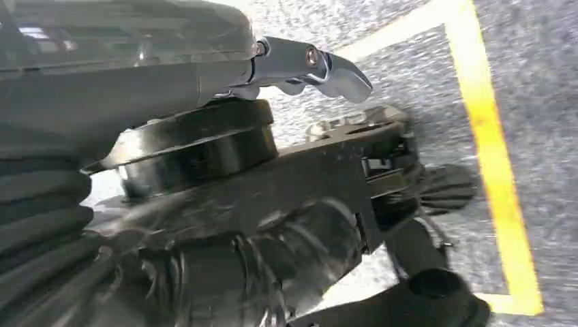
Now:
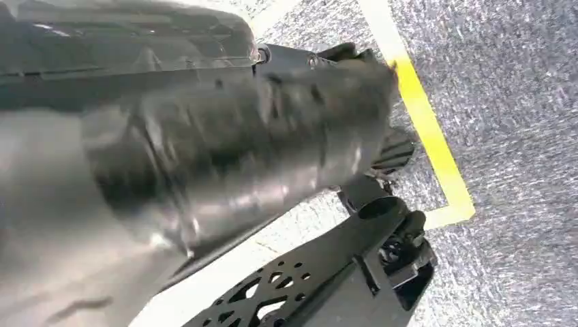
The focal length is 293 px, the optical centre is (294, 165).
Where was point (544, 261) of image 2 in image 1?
out of view
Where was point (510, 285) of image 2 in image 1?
out of view
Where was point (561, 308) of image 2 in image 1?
out of view
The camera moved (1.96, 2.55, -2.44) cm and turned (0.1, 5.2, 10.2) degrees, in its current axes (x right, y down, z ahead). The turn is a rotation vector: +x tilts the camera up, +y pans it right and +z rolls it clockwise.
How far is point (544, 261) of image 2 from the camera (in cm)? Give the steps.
Same point in image 1: out of view, so can't triangulate
Depth by eye: about 14.3 cm
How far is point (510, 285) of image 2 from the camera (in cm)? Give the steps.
Same point in image 1: out of view, so can't triangulate
Depth by eye: about 15.6 cm
